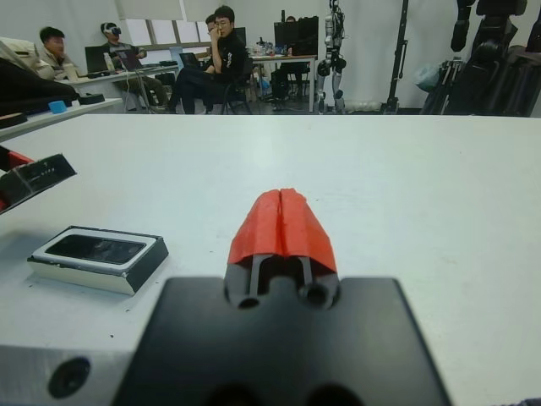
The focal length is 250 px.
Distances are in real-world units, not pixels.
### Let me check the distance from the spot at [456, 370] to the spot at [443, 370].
About 0.7 cm.

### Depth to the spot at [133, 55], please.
About 301.9 cm.

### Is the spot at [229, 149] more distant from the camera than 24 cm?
Yes.

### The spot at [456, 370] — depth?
About 13.6 cm.

